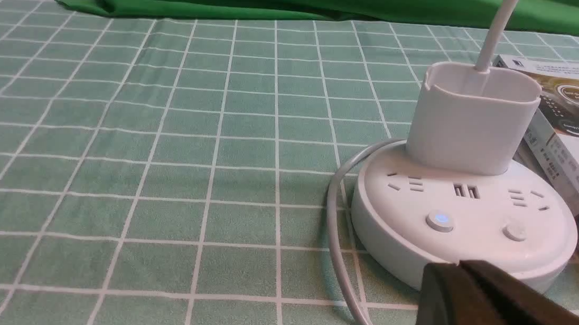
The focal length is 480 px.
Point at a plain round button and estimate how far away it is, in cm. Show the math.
Position in the image: (440, 220)
Opposite edges: (427, 214), (452, 227)
Size in the image = √((452 - 427)² + (227 - 214)²) = 28 px
Actual size ≈ 1.6 cm
Depth = focal length · actual size / size in the image = 480 · 1.6 / 28 = 27.4 cm
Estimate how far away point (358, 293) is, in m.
0.28
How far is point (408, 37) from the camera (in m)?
0.58
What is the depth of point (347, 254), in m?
0.30
